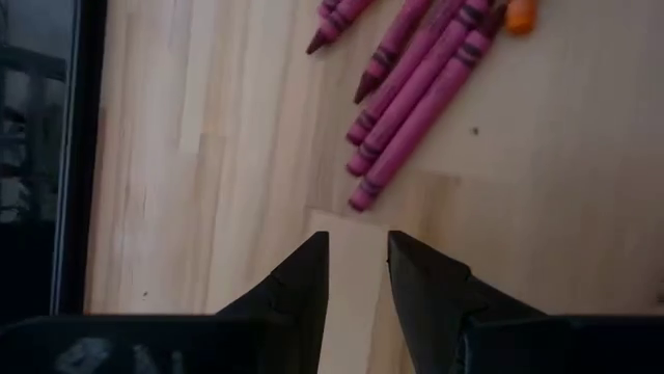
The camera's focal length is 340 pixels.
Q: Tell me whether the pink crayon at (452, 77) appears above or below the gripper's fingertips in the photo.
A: Above.
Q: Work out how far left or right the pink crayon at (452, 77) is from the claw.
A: 33 millimetres right.
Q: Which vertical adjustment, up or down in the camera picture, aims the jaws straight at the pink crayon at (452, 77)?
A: Up.
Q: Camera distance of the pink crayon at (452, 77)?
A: 122 millimetres.
